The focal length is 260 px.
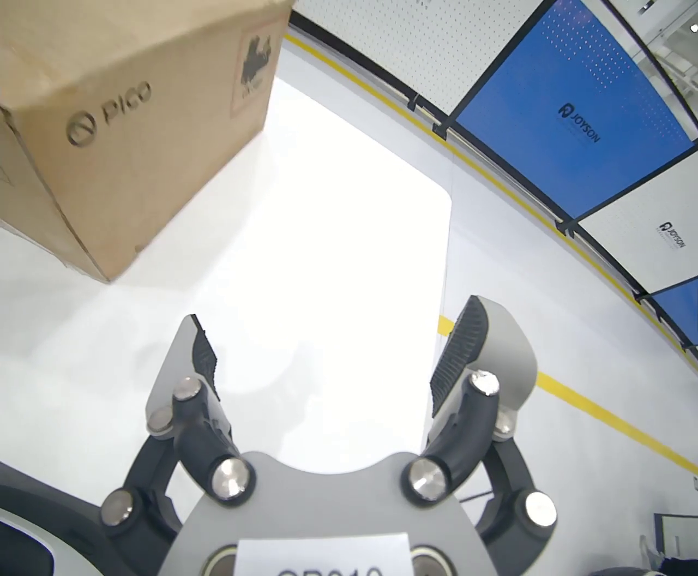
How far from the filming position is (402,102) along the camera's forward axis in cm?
205.4

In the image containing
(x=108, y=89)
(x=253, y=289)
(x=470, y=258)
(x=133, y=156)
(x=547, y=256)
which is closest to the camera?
(x=108, y=89)

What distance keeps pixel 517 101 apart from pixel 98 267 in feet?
8.611

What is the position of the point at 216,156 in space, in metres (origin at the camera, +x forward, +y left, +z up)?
(0.292, 0.142, 0.148)

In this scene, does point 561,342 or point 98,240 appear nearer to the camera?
point 98,240

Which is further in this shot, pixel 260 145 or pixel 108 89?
pixel 260 145

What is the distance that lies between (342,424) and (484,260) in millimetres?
1625

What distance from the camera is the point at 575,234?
256.1 cm

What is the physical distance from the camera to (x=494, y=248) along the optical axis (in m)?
1.716

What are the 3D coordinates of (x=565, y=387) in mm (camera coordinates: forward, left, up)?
(1437, -1271, -561)

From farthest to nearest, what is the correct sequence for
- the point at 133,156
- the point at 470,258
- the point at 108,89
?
the point at 470,258, the point at 133,156, the point at 108,89

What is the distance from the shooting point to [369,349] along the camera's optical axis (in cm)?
31.2

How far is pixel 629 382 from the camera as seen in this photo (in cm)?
183.8

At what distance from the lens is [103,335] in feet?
0.699

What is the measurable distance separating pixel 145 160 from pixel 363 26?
2.353m

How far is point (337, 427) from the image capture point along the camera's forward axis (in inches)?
10.10

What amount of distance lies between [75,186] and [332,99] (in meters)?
1.880

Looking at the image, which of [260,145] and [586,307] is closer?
[260,145]

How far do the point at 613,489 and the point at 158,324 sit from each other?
2229 millimetres

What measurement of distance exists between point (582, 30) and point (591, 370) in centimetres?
217.8

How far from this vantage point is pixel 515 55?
163.1 centimetres

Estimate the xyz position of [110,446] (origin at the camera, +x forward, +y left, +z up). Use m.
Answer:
(0.183, 0.168, -0.114)

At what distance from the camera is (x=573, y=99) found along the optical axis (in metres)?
1.712
